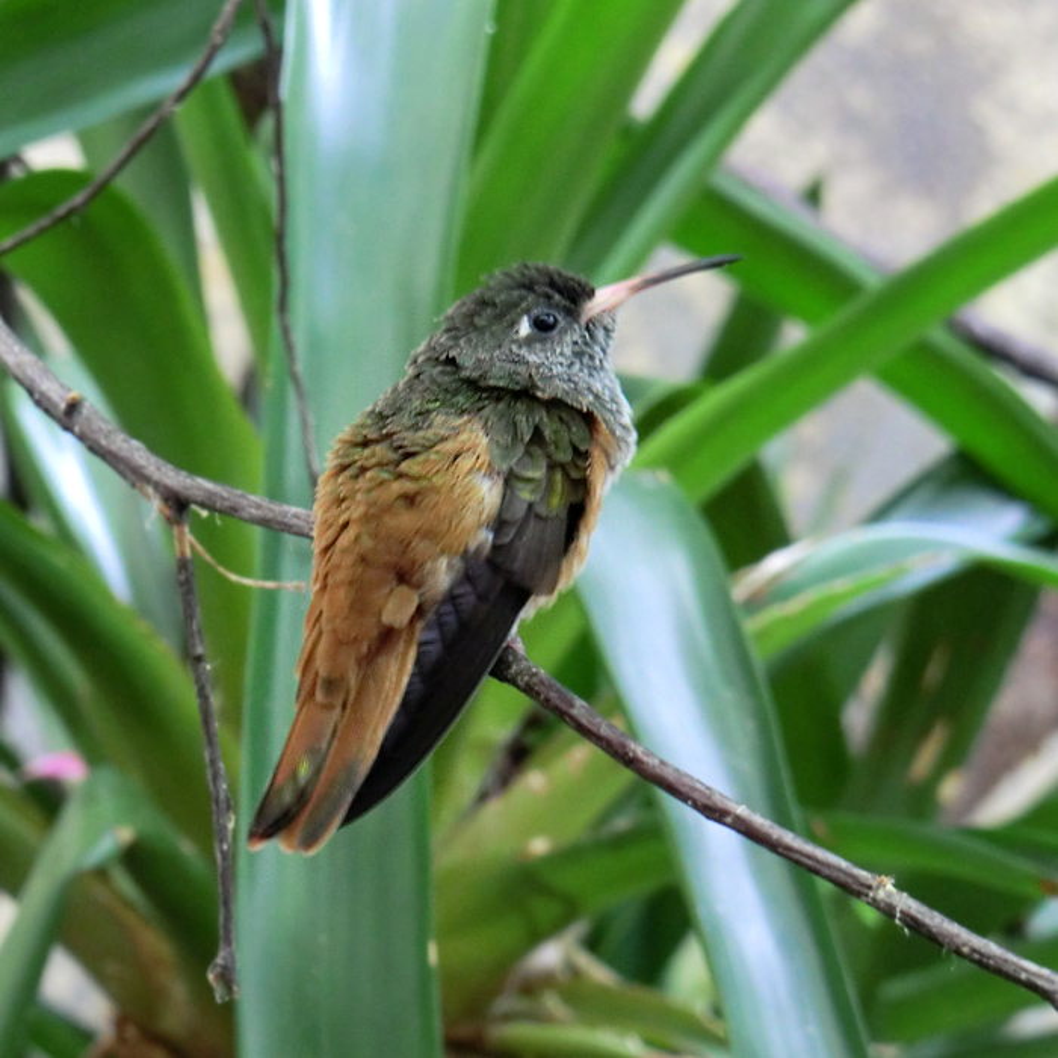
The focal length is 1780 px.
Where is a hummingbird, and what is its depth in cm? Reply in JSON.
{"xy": [449, 532], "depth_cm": 20.7}
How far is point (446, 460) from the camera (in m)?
0.212
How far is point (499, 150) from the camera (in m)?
0.247
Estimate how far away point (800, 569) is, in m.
0.264
